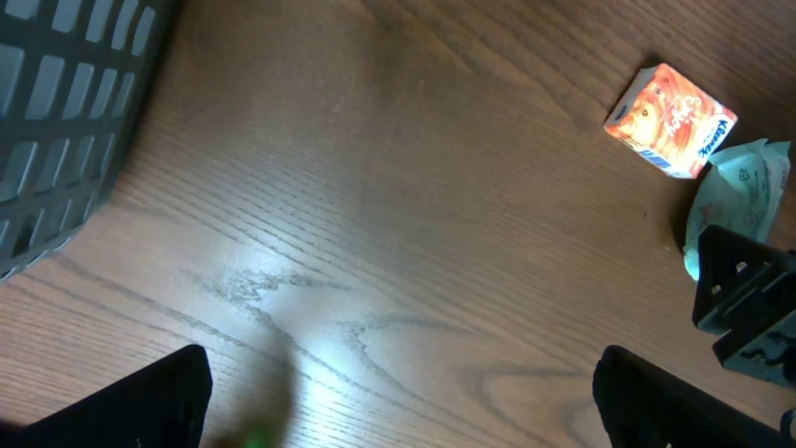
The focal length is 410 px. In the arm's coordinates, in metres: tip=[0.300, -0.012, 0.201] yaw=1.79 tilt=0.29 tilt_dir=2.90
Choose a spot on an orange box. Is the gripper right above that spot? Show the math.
Orange box: at (669, 122)
Going straight down, the gripper lands at: (362, 216)
Gap right in the picture ≈ 0.213 m
Gap up in the picture ≈ 0.069 m
Picture right, in the arm's axes = (cos(yaw), sin(yaw)) = (cos(1.79), sin(1.79)) = (-0.217, 0.976)
Picture up, in the arm's axes = (-sin(yaw), cos(yaw)) = (-0.976, -0.217)
Move = gap right × picture right + gap up × picture up = 0.213 × (-0.217, 0.976) + 0.069 × (-0.976, -0.217) = (-0.114, 0.193) m
New position = tip + move = (0.300, -0.012) + (-0.114, 0.193) = (0.186, 0.181) m
Distance to move = √((-0.114)² + 0.193²) = 0.224 m
Lined up (within 0.02 m)? 0.224 ≥ 0.02, so no
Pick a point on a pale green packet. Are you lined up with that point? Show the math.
Pale green packet: at (739, 197)
Going straight down, the gripper lands at: (362, 216)
Gap right in the picture ≈ 0.280 m
Gap up in the picture ≈ 0.016 m
Picture right, in the arm's axes = (cos(yaw), sin(yaw)) = (cos(1.79), sin(1.79)) = (-0.217, 0.976)
Picture up, in the arm's axes = (-sin(yaw), cos(yaw)) = (-0.976, -0.217)
Move = gap right × picture right + gap up × picture up = 0.280 × (-0.217, 0.976) + 0.016 × (-0.976, -0.217) = (-0.076, 0.270) m
New position = tip + move = (0.300, -0.012) + (-0.076, 0.270) = (0.224, 0.258) m
Distance to move = √((-0.076)² + 0.270²) = 0.280 m
Lined up (within 0.02 m)? 0.280 ≥ 0.02, so no
